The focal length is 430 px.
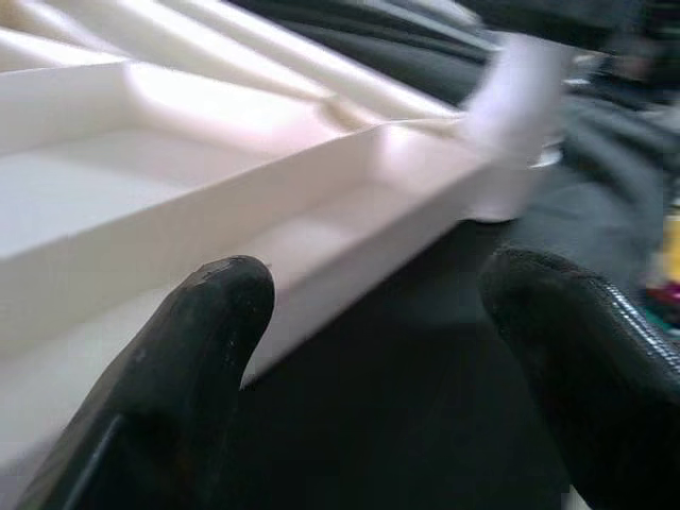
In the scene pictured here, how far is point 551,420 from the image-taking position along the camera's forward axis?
0.247ft

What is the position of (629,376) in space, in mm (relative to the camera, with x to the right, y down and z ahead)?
(41, 17, 62)

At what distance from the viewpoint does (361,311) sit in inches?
8.17

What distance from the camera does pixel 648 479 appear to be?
0.057 metres

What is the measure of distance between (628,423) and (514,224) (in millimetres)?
257

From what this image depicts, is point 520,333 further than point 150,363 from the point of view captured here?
Yes

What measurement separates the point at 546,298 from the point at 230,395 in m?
0.058

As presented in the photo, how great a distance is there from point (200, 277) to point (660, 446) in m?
0.077

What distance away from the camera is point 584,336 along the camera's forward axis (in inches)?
2.70

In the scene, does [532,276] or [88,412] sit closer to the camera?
[88,412]

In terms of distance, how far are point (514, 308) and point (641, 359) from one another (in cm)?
2.9

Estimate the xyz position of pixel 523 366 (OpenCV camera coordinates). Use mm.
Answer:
(38, 23, 91)

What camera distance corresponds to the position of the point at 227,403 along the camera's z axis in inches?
2.91

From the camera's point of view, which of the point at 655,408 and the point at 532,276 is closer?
the point at 655,408

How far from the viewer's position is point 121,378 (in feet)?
0.190

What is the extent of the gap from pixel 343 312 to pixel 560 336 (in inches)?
5.31

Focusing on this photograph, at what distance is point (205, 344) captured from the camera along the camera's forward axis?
6.6 centimetres

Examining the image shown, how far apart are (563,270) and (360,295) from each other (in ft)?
0.455

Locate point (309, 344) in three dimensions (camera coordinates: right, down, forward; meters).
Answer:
(-0.015, 0.038, 0.187)

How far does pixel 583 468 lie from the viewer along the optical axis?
6.7 centimetres

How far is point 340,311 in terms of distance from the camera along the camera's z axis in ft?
0.664
